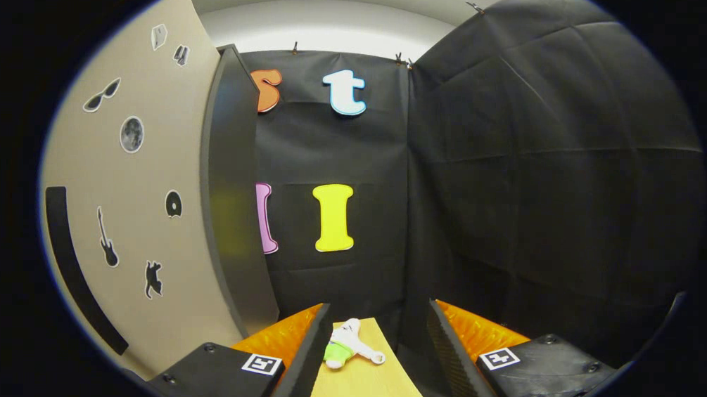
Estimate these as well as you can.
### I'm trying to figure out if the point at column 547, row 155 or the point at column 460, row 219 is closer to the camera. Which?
the point at column 547, row 155

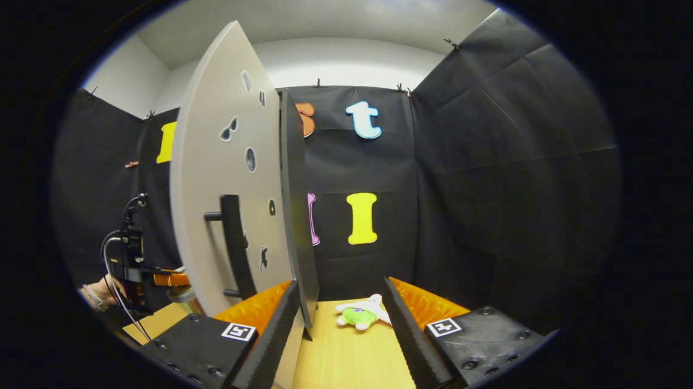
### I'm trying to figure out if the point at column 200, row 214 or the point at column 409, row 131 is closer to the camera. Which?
the point at column 200, row 214

